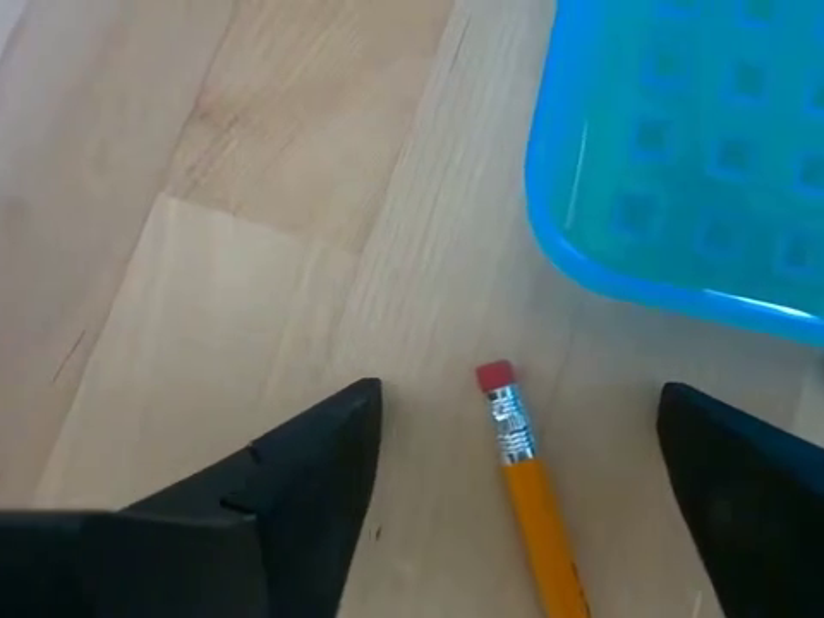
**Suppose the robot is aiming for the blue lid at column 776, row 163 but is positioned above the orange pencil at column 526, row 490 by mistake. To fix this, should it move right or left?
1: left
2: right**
2

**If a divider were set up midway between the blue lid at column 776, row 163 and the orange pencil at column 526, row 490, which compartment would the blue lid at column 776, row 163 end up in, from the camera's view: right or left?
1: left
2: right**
2

